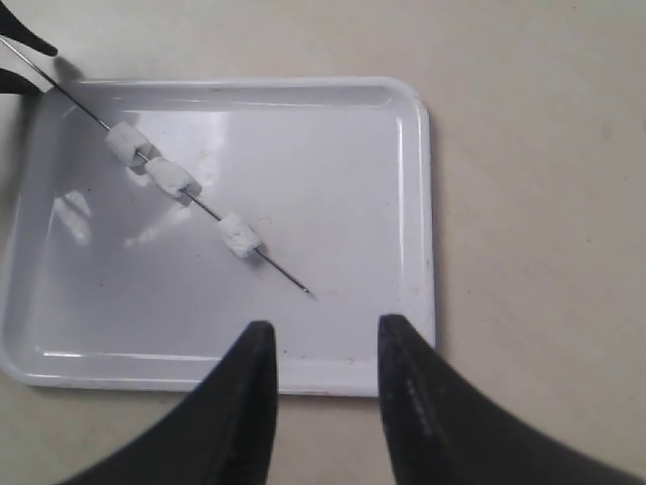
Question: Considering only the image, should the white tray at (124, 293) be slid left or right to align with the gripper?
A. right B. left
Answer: A.

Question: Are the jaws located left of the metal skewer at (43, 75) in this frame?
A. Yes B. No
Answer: B.

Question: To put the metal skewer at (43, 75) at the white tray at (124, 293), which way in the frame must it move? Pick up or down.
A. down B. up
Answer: A.

